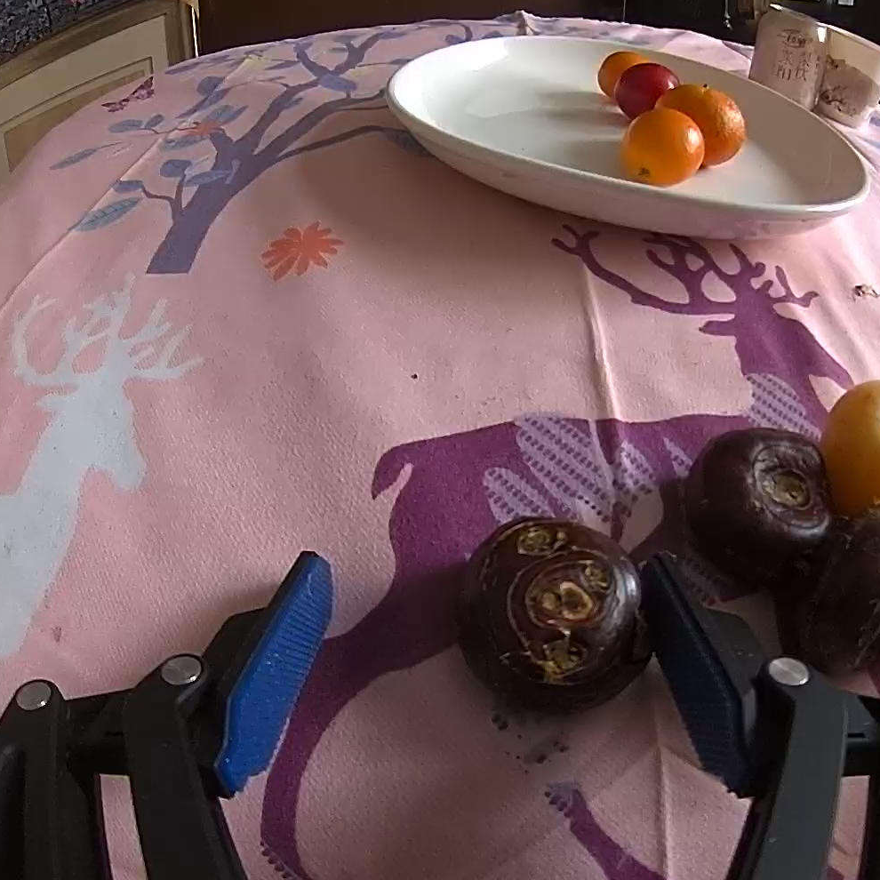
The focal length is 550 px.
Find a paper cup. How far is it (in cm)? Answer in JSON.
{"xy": [860, 68], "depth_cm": 30.7}
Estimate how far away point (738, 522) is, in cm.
11.5
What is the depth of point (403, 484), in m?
0.139
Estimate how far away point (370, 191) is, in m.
0.225
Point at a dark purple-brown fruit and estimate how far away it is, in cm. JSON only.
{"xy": [554, 634], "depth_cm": 9.5}
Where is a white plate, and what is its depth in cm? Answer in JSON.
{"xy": [515, 112], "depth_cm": 27.7}
